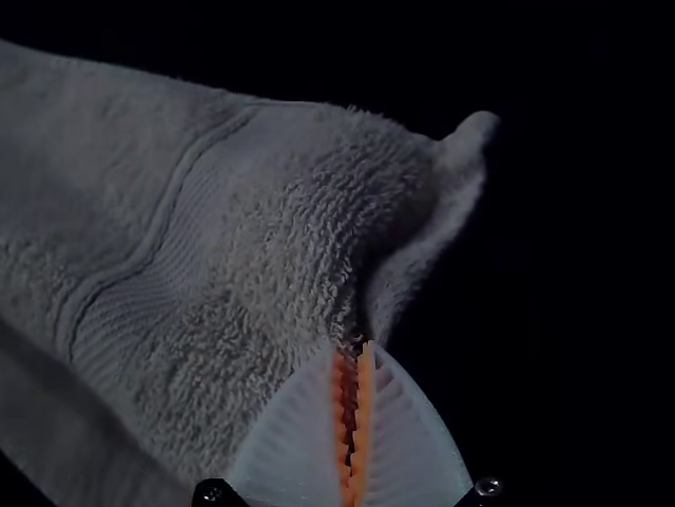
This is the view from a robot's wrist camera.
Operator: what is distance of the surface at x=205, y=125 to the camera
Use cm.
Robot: 21.7 cm
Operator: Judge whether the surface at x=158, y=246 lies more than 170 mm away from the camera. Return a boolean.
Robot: True
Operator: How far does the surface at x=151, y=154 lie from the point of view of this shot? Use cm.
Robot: 22.0 cm
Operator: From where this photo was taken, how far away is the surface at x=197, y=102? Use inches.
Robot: 8.8 in
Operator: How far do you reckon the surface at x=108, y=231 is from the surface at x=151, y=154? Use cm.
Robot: 3.6 cm
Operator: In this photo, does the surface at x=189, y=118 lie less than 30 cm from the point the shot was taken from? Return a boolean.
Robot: True
